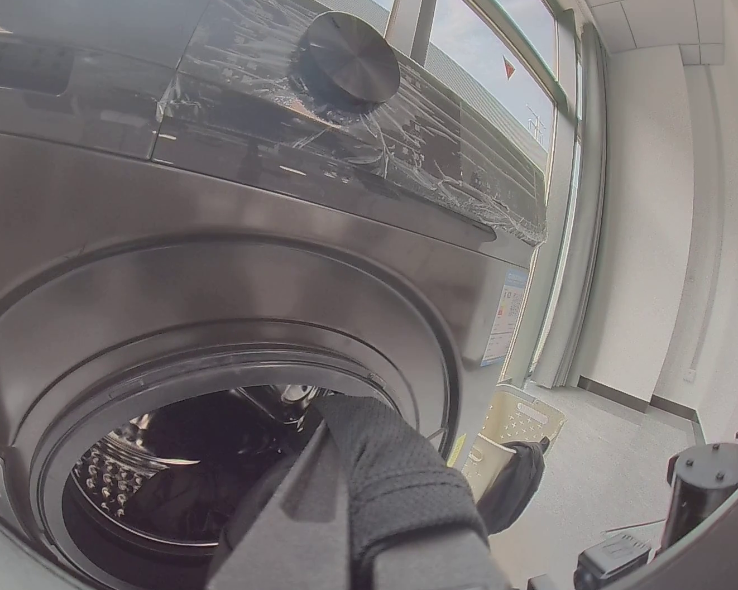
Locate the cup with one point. not visible
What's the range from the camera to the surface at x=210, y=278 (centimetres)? roughly 13.5 cm
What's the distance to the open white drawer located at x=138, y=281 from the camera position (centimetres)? not in view
